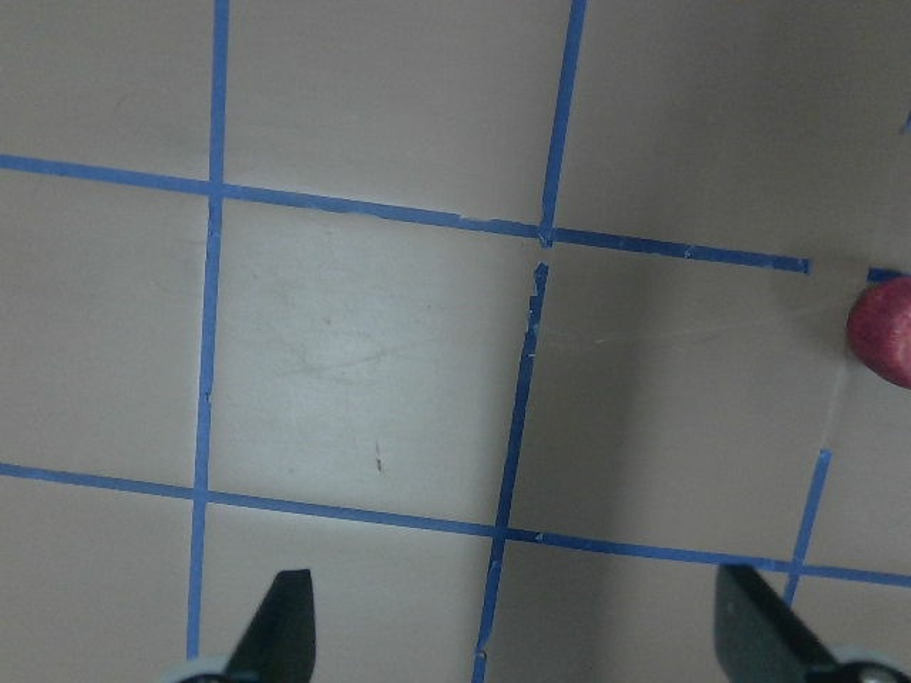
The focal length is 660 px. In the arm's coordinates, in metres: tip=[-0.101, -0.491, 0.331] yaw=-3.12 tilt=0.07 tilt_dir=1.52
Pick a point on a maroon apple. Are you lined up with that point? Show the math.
Maroon apple: at (880, 313)
Spot straight below the gripper: (481, 339)
Gap right in the image: about 0.271 m
Gap up in the image: about 0.020 m
Image right, in the arm's axes = (cos(yaw), sin(yaw)) = (cos(-3.12), sin(-3.12)) = (-1.000, -0.022)
Image up, in the arm's axes = (-sin(yaw), cos(yaw)) = (0.022, -1.000)
Move = gap right * image right + gap up * image up = 0.271 * (-1.000, -0.022) + 0.020 * (0.022, -1.000) = (-0.271, -0.026) m
New position = tip + move = (-0.101, -0.491) + (-0.271, -0.026) = (-0.372, -0.517) m
Length of the move = sqrt((-0.271)^2 + (-0.026)^2) = 0.272 m
Lined up (within 0.02 m)? 0.272 >= 0.02, so no
